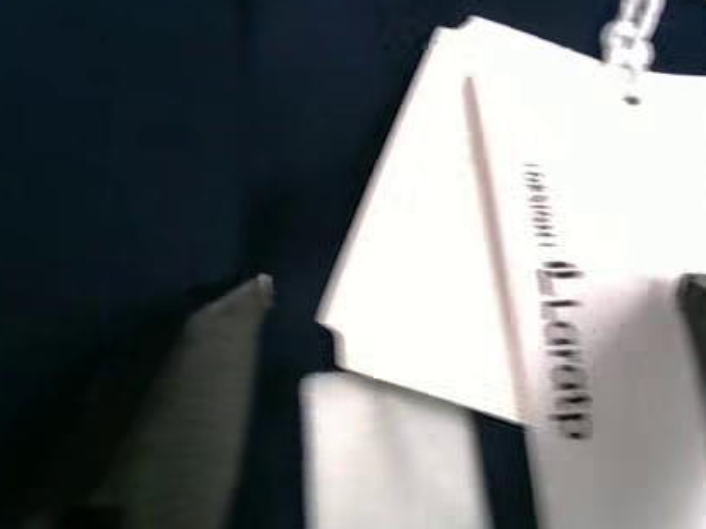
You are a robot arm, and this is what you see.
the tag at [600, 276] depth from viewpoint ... 0.10 m.
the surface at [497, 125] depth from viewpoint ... 0.11 m.
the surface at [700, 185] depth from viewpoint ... 0.12 m.
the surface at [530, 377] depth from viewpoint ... 0.10 m.
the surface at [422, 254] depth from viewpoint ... 0.10 m.
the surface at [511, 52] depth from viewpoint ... 0.12 m.
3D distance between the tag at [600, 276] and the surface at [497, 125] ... 0.03 m.
